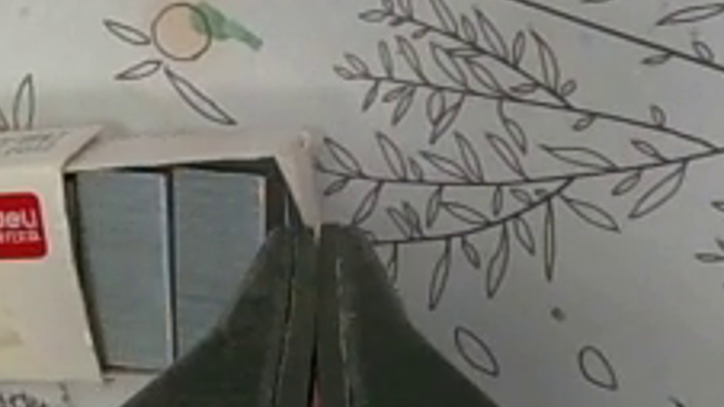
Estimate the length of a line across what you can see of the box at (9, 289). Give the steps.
Physical span ≈ 3.2 cm
Endpoints: (8, 133), (11, 380)
Apparent span = √((11 - 8)² + (380 - 133)²) = 247 px
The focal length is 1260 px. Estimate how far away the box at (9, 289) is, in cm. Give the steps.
Distance from the camera = focal length × physical span / apparent span = 1260 × 3.2 / 247 = 16.3 cm
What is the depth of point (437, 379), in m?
0.096
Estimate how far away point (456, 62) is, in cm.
15.8
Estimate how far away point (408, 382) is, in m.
0.096
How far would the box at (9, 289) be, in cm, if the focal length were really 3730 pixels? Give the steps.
Distance from the camera = focal length × physical span / apparent span = 3730 × 3.2 / 247 = 48.3 cm
